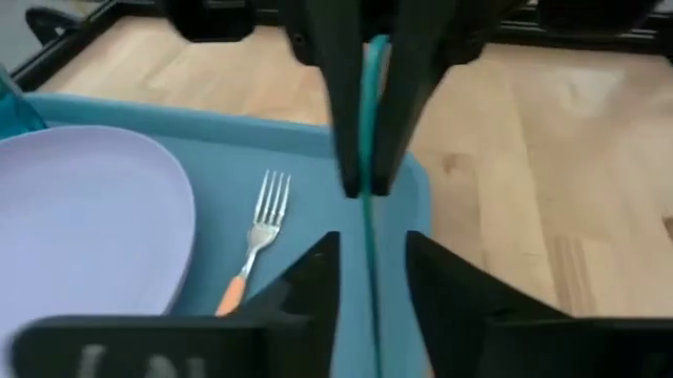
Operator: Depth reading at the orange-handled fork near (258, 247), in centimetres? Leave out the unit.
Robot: 25.6
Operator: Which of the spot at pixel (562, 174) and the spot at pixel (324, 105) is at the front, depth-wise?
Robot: spot at pixel (562, 174)
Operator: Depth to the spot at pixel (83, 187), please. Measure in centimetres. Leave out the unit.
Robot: 28.8
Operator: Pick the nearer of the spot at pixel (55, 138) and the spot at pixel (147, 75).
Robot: spot at pixel (55, 138)
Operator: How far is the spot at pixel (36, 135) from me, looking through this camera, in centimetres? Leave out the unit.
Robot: 28.6
